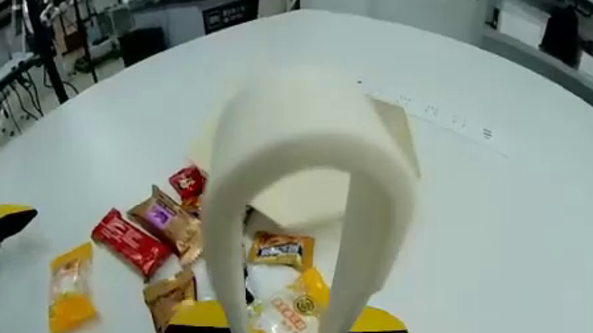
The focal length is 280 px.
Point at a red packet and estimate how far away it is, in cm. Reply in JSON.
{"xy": [122, 235], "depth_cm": 19.2}
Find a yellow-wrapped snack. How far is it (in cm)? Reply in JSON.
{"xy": [71, 308], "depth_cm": 14.4}
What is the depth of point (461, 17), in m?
1.732
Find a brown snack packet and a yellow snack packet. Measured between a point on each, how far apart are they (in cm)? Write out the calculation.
Brown snack packet: at (163, 297), depth ≈ 15.9 cm
Yellow snack packet: at (283, 249), depth ≈ 19.0 cm
Difference across the image ≈ 8.4 cm
Depth difference = 19.0 − 15.9 = 3.1 cm
Distance = √(difference across the image² + depth difference²) = √(8.4² + 3.1²) = 9.0 cm
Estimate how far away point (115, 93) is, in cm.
44.4
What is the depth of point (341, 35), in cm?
63.4
